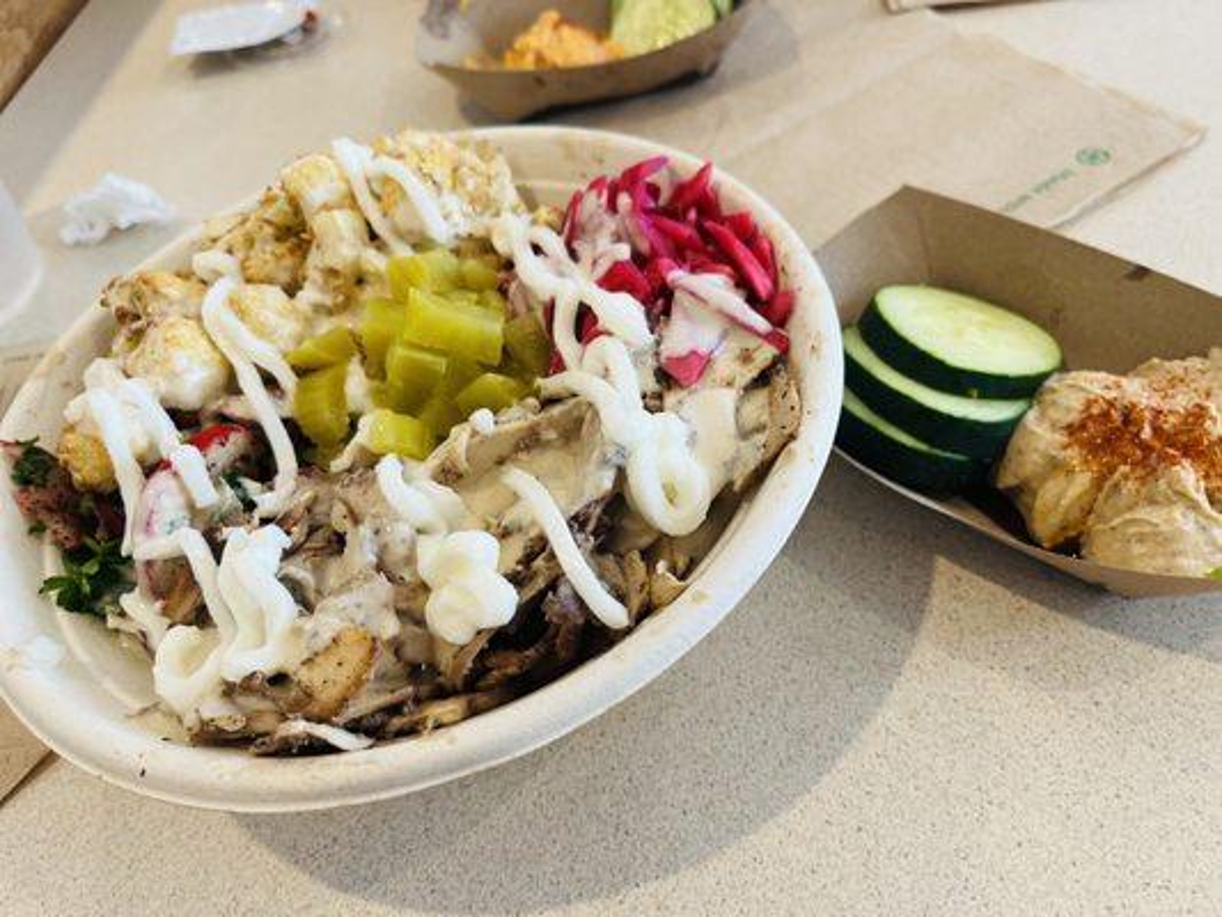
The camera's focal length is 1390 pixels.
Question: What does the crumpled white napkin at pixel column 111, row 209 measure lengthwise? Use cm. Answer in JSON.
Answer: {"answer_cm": 3.5}

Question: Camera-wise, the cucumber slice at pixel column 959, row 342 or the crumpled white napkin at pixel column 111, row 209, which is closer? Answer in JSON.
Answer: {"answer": "cucumber slice"}

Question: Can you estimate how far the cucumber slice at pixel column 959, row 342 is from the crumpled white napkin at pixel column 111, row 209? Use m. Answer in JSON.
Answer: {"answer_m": 0.283}

